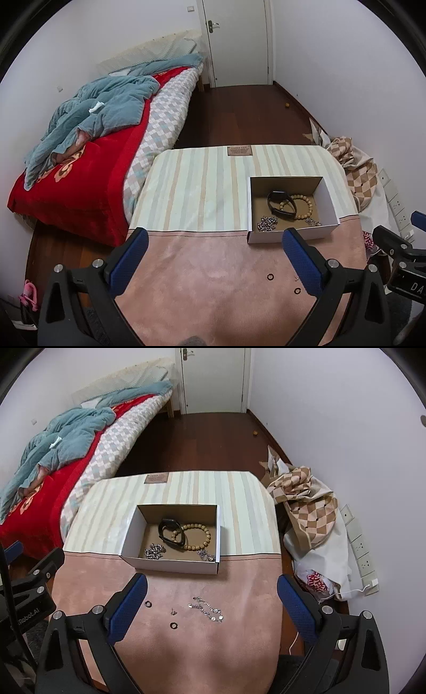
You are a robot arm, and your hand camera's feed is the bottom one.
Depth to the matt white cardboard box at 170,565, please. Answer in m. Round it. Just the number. 0.28
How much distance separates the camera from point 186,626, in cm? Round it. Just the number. 26
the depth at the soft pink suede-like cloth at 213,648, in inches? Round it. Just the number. 9
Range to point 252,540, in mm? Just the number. 359
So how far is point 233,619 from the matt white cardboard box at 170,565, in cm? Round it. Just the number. 15
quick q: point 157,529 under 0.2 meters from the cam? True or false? False.
